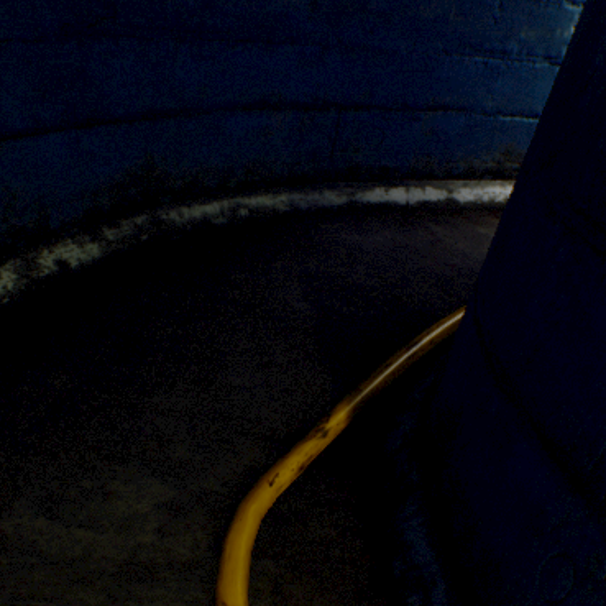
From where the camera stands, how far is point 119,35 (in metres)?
2.37

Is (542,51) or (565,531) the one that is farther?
(542,51)

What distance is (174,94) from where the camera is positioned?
2715 millimetres

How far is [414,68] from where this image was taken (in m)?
3.51

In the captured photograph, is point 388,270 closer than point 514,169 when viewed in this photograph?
Yes

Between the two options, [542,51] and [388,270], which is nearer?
[388,270]

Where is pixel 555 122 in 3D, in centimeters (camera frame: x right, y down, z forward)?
(49, -34, 113)

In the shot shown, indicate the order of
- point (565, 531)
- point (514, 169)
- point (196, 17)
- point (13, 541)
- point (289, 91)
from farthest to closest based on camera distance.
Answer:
point (514, 169), point (289, 91), point (196, 17), point (13, 541), point (565, 531)

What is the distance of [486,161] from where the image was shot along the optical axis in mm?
4120

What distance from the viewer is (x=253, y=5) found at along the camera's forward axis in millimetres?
2818

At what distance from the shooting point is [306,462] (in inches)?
61.6

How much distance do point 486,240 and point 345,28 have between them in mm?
1524

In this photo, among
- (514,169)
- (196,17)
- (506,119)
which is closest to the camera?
(196,17)

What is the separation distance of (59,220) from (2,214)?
303 mm

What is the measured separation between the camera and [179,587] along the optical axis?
118 cm

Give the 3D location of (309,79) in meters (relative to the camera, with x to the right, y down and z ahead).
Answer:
(0.02, -1.23, 3.20)

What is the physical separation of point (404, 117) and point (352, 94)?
442 mm

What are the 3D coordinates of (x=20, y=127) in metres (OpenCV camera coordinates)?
(-1.11, -0.67, 2.09)

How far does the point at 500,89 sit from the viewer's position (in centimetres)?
386

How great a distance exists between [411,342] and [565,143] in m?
1.26

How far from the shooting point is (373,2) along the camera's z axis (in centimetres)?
320

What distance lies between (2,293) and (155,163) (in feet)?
3.47

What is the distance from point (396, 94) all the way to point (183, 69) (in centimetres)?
144
